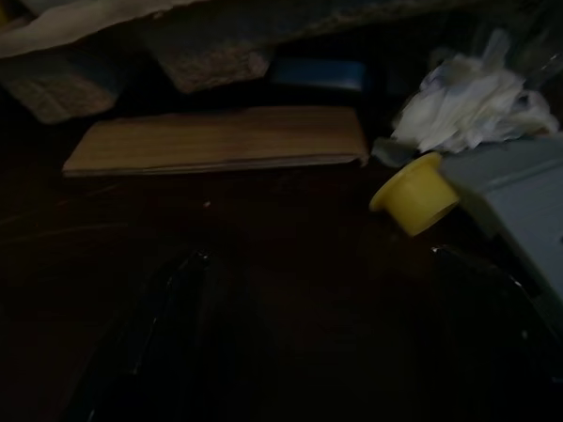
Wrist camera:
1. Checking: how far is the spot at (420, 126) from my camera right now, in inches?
6.4 in.
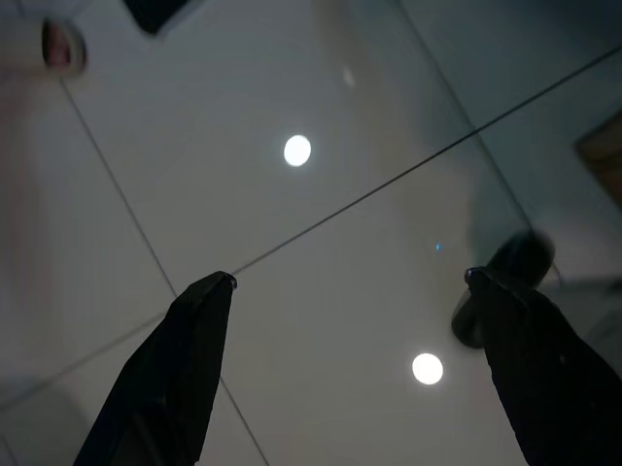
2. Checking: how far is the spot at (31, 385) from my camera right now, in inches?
32.4 in.
